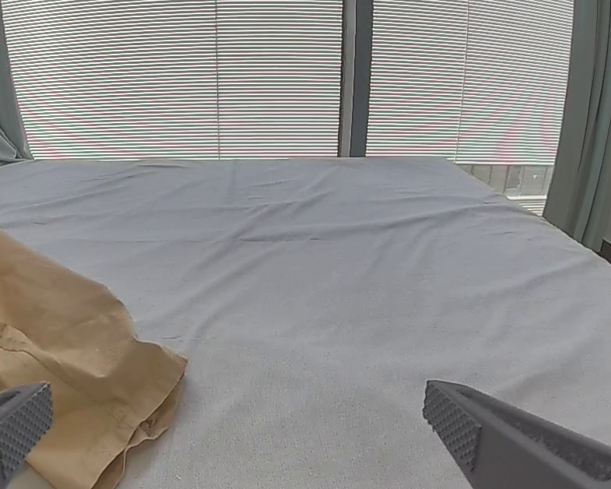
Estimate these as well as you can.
Q: Tell me how far it is between the point at (17, 108) and the point at (194, 290). (in inches) Roughly is fine.
A: 47
Q: How much extra depth does the point at (496, 31) have over the point at (194, 290)? (in inches) Roughly is fine.
A: 30
Q: Tell me the distance between the point at (496, 31) and the point at (70, 420). (in inches) Roughly is fine.
A: 69
